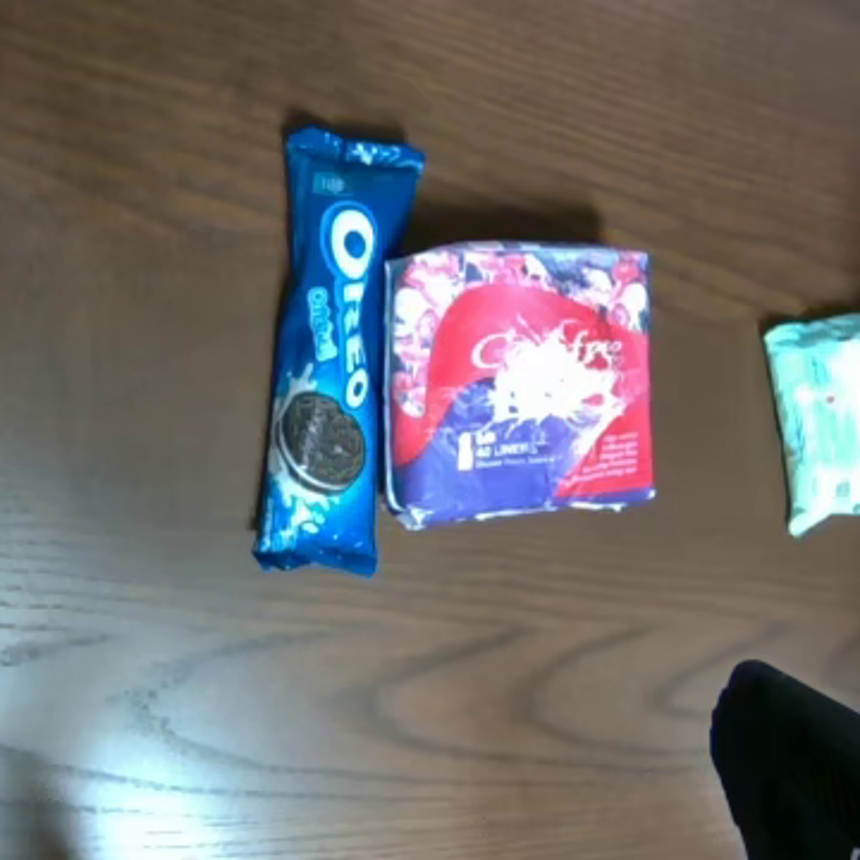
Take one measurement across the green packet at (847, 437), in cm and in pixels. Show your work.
Physical size ≈ 12.1 cm
Opposite edges: (829, 319), (859, 512)
Apparent size = √((859 - 829)² + (512 - 319)²) = 195 px
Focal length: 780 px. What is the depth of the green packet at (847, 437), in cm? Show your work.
Depth = focal length · physical size / apparent size = 780 · 12.1 / 195 = 48.4 cm
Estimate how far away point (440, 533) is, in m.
0.40
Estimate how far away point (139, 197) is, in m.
0.34
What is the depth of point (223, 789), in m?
0.38
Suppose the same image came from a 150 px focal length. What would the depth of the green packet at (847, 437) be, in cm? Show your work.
Depth = focal length · physical size / apparent size = 150 · 12.1 / 195 = 9.3 cm
